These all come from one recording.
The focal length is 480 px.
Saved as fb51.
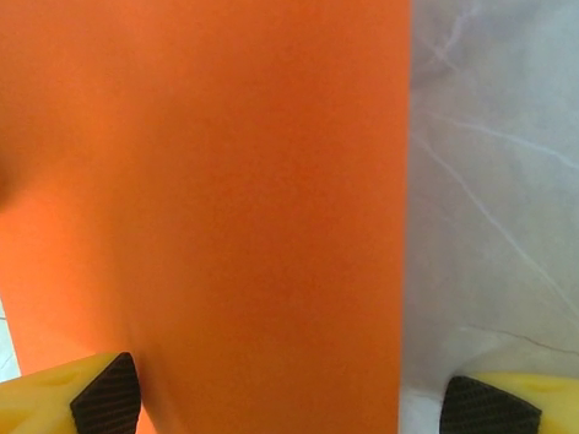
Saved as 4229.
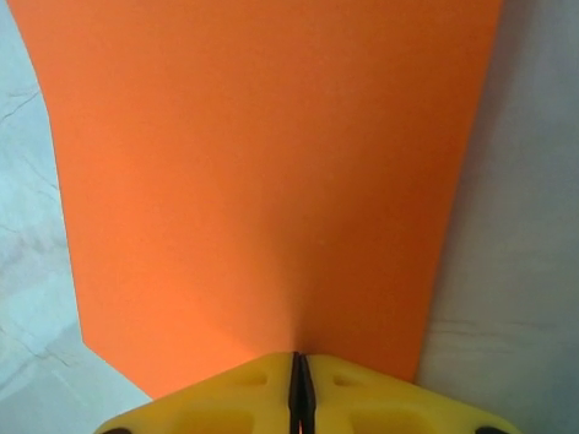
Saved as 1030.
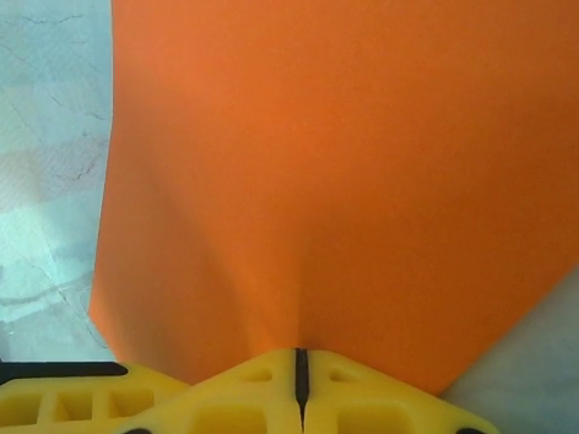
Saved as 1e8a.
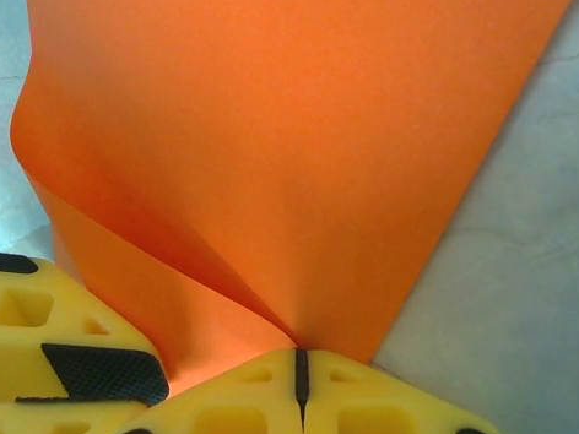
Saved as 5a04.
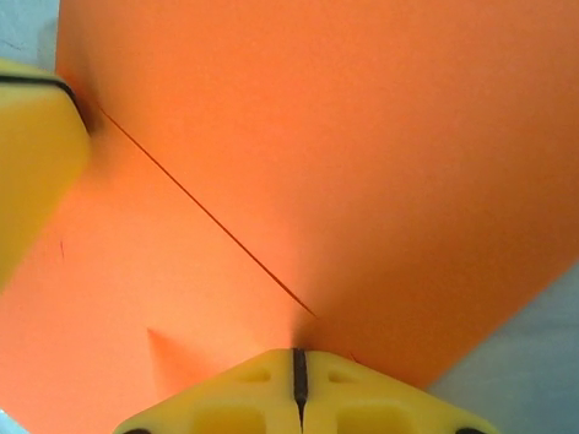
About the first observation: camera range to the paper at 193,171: 7.5 cm
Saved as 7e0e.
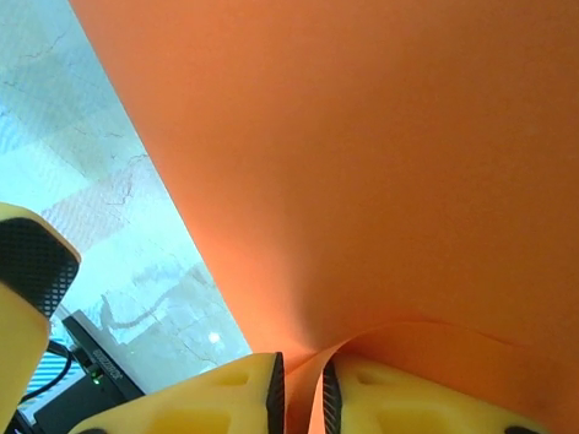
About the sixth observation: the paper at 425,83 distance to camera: 4.7 cm
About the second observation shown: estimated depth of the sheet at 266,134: 7.6 cm
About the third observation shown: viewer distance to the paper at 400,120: 6.6 cm
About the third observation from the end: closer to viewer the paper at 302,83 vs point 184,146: The paper at 302,83
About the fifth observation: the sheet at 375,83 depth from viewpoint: 6.3 cm
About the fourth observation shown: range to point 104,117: 9.9 cm
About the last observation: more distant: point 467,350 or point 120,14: Point 120,14
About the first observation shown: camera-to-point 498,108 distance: 6.2 cm
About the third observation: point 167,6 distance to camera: 9.5 cm
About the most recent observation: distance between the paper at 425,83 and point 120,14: 6.3 cm
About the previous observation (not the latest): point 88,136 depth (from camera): 10.7 cm
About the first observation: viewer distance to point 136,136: 7.5 cm
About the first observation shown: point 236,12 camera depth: 6.5 cm
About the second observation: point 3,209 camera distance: 15.5 cm
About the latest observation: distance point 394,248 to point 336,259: 1.4 cm
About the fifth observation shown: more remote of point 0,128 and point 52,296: Point 52,296
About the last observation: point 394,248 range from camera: 6.4 cm
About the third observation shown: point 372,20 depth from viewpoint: 6.4 cm
